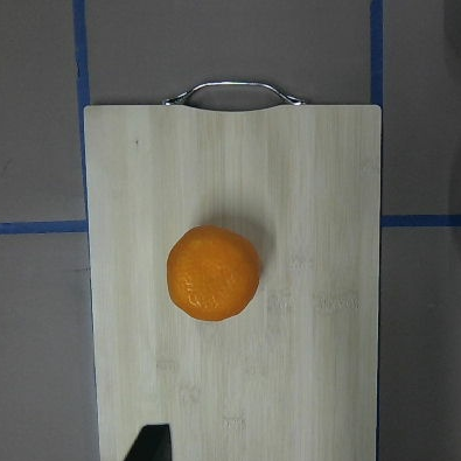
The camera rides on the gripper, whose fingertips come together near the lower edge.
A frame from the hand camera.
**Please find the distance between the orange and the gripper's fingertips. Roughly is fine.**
240 mm

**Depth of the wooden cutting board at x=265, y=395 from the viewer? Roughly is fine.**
465 mm

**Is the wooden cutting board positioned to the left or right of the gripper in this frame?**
Left

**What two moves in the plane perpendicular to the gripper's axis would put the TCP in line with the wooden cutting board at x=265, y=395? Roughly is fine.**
36 mm left / 105 mm down

